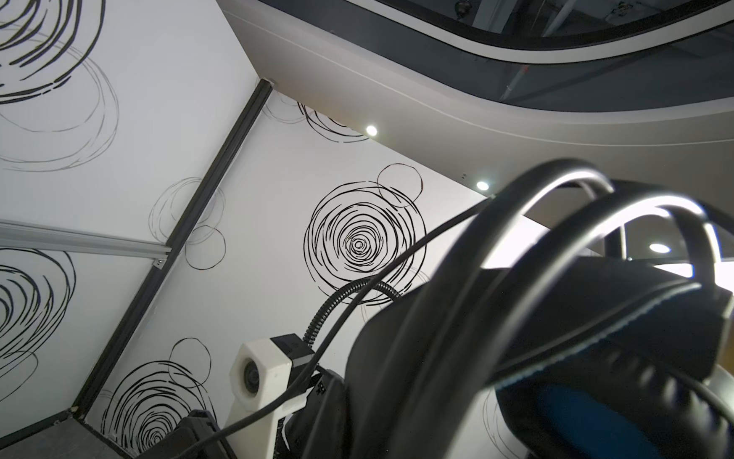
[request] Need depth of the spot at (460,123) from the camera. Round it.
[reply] 92 in
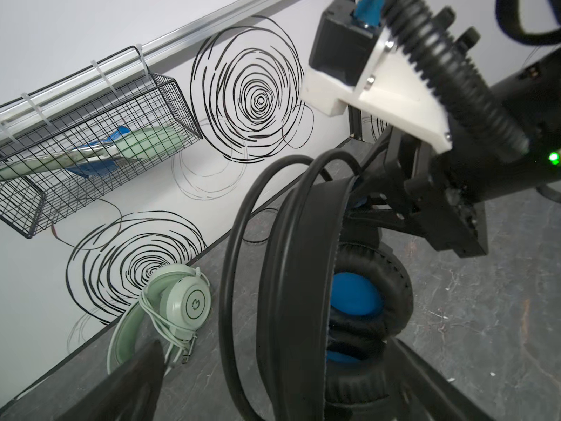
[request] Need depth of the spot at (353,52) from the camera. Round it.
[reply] 5 in
